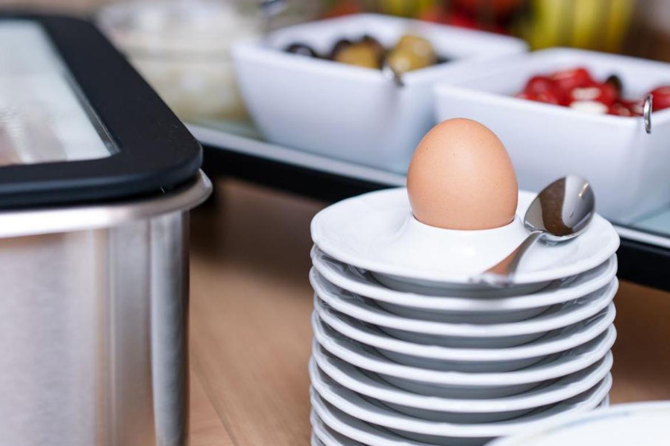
Measure the white rectangular bowl at pixel (353, 91) for me, longest side. Tell me briefly.
End to end, the white rectangular bowl at pixel (353, 91) spans about 17.5 centimetres.
